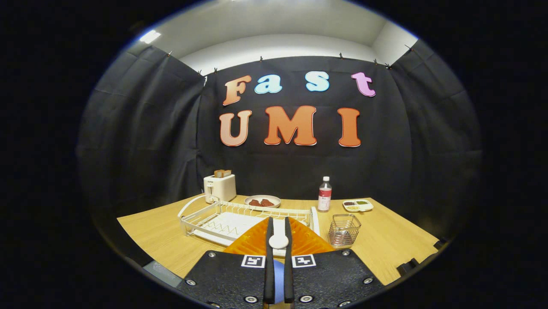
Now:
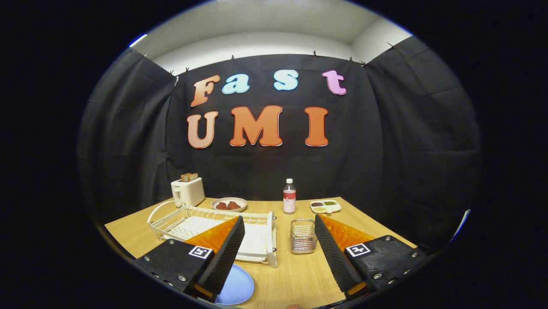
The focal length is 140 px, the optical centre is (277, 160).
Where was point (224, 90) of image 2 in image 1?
[257, 90]
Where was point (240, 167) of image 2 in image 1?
[274, 165]
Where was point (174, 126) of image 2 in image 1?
[205, 124]
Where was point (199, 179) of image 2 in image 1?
[233, 176]
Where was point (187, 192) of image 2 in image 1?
[220, 188]
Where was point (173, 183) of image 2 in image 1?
[206, 179]
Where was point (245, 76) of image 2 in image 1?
[277, 77]
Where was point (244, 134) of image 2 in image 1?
[279, 133]
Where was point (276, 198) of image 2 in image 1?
[309, 197]
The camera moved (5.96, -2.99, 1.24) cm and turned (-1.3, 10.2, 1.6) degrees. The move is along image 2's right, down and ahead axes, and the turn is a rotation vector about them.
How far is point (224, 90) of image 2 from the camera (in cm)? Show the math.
In image 1: (257, 90)
Lens distortion: too large to triangulate
Depth ≈ 87.3 cm
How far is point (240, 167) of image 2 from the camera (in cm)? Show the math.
In image 1: (274, 165)
Lens distortion: small
With the camera's turn undone = (274, 165) rotated by (1.3, -10.2, -1.6) degrees = (249, 162)
Shift in x = 249 − 240 = 9 px, too small to triangulate
Depth ≈ 88.3 cm
